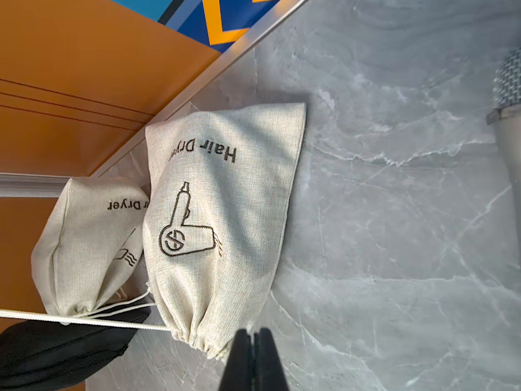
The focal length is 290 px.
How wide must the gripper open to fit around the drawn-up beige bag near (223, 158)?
About 139 mm.
